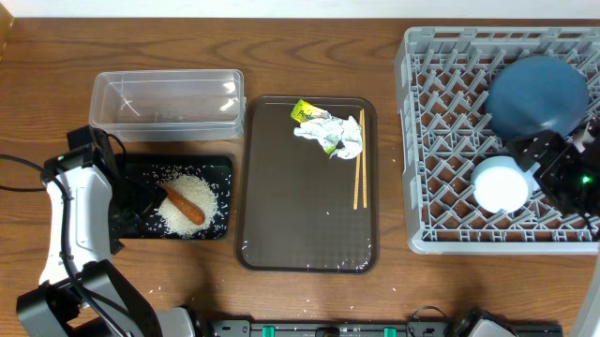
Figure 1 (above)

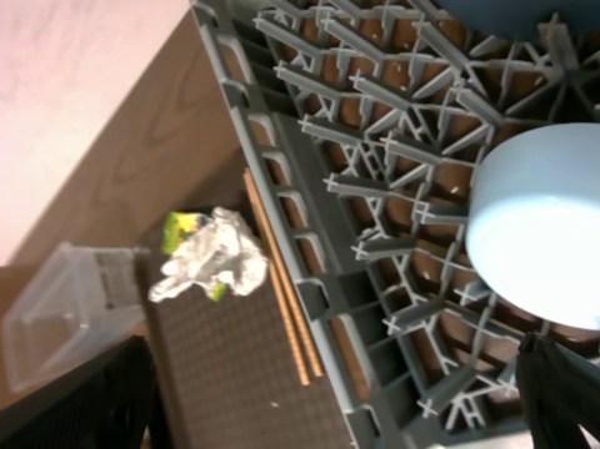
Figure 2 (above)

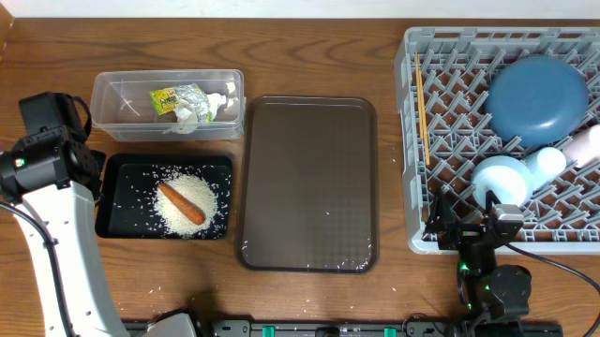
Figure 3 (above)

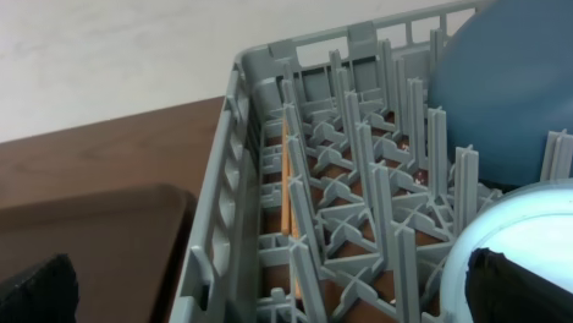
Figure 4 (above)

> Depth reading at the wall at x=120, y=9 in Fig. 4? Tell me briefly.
Its depth is about 54.1 cm.
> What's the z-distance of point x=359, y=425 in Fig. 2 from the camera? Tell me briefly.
27.2 cm or so.
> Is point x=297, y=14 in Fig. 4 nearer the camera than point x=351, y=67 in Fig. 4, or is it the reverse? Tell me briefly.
Point x=351, y=67 in Fig. 4 is in front.
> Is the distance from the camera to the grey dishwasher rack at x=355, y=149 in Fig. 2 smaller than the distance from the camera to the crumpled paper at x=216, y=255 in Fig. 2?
Yes
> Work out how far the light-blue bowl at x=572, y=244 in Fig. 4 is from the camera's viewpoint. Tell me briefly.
About 15.5 cm.
